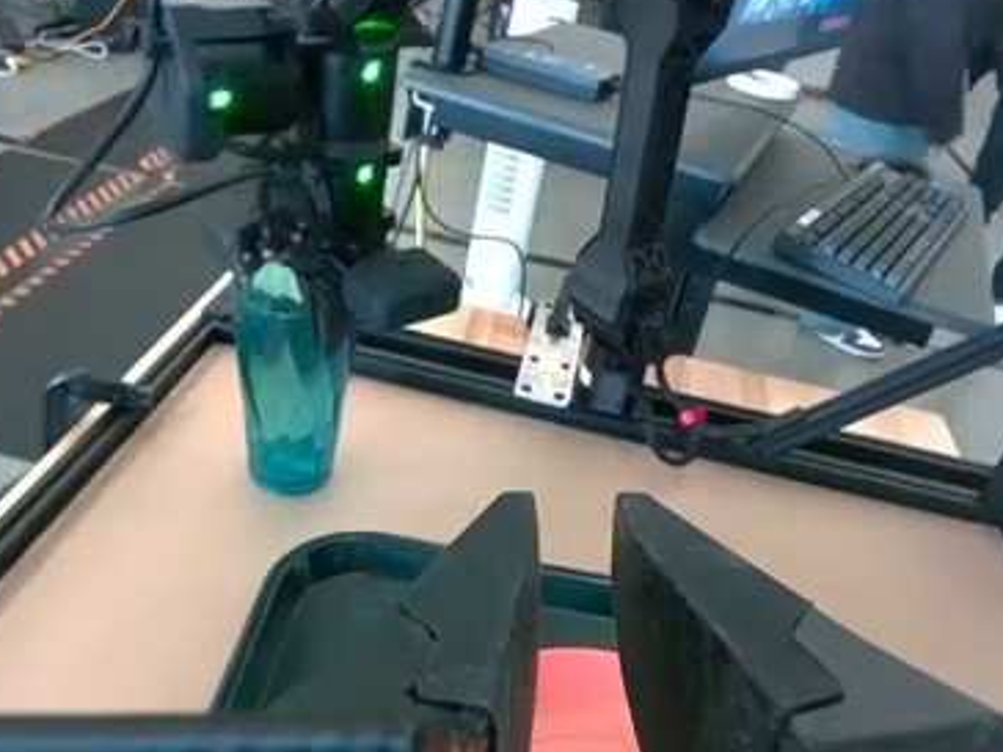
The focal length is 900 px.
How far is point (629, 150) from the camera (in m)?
0.680
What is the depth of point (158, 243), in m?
3.273
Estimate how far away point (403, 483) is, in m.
0.775
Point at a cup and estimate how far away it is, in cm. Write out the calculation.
Pixel: (296, 329)
Edges: (241, 378), (345, 378)
Size in pixels = 345 - 241 = 104 px
Physical size ~ 7.5 cm
Distance = focal length * physical size / size in pixels = 900 * 7.5 / 104 = 64.9 cm
